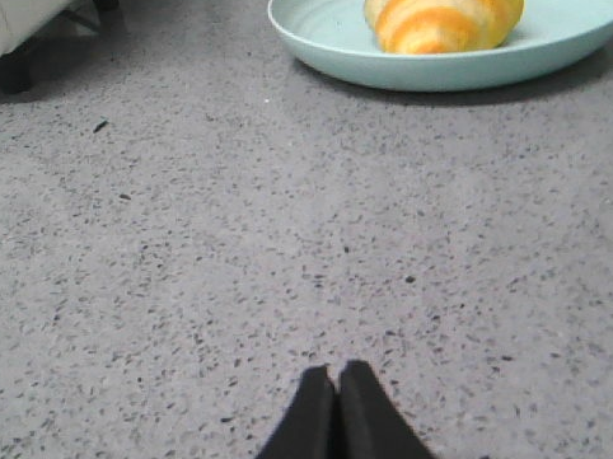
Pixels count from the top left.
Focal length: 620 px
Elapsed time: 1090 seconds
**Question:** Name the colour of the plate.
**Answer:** Pale teal

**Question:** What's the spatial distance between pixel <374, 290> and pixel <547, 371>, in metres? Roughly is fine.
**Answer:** Roughly 0.06 m.

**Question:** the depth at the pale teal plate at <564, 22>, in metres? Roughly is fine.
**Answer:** About 0.36 m from the camera.

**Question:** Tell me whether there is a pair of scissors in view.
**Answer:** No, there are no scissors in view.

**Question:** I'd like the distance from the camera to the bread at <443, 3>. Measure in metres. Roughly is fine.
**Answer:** Maybe 0.31 m.

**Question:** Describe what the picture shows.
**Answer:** A speckled grey countertop with a yellow and orange bread-like item on a plate at the top right, part of a whitish object at the top left, and dark gripper tips at the bottom edge.

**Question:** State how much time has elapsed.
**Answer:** The elapsed time is 1090 seconds.

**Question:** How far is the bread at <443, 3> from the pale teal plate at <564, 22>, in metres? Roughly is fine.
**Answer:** I get 0.10 m.

